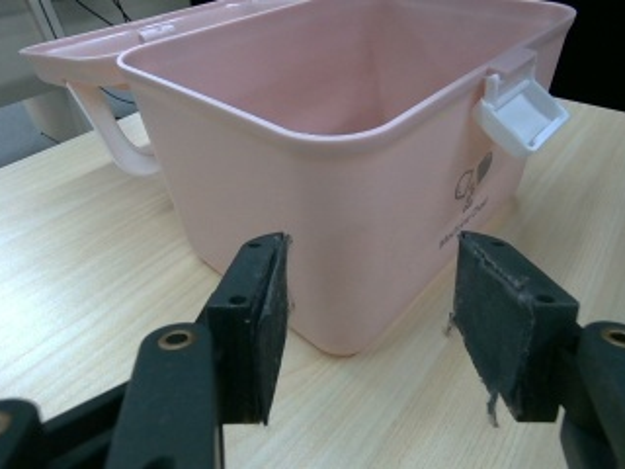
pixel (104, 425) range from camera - 0.07 m.
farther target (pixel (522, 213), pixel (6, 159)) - Pixel (6, 159).
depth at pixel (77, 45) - 0.33 m.
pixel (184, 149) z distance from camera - 0.20 m.
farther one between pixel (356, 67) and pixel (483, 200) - Pixel (356, 67).
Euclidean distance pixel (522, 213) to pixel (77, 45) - 0.36 m.
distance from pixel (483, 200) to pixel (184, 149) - 0.17 m.
